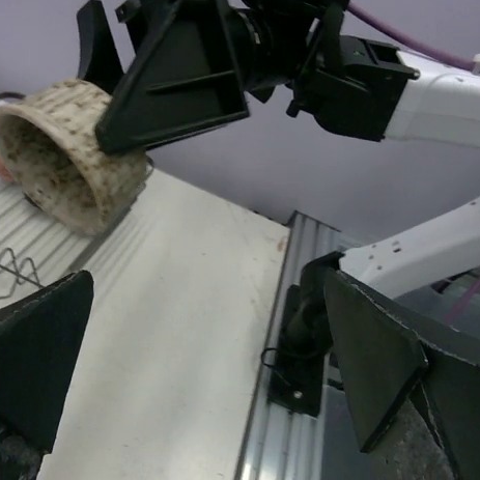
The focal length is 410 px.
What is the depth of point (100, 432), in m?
0.414
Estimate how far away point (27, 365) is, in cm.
10.5
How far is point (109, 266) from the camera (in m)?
0.564
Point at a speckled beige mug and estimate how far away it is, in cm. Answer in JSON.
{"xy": [62, 185], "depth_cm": 21.8}
